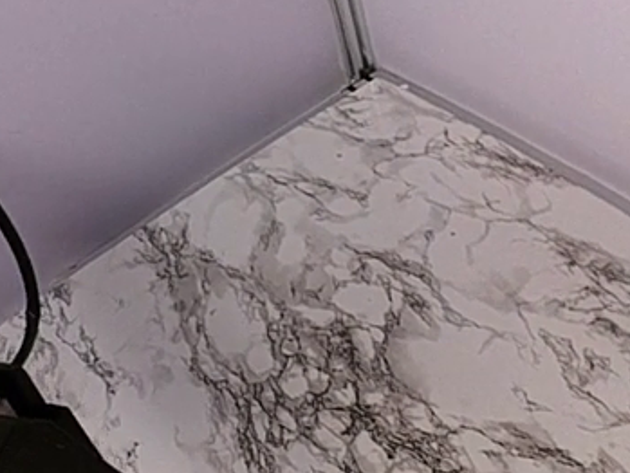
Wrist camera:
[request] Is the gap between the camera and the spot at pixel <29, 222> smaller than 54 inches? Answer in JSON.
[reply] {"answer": true}
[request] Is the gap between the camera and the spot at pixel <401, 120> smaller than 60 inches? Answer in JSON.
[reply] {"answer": true}
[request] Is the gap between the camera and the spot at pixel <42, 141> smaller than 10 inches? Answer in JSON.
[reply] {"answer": false}
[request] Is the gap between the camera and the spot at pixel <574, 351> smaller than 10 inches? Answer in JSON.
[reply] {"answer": false}
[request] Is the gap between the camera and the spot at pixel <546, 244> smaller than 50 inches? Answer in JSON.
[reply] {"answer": true}
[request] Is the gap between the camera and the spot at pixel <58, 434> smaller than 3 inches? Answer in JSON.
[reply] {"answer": false}
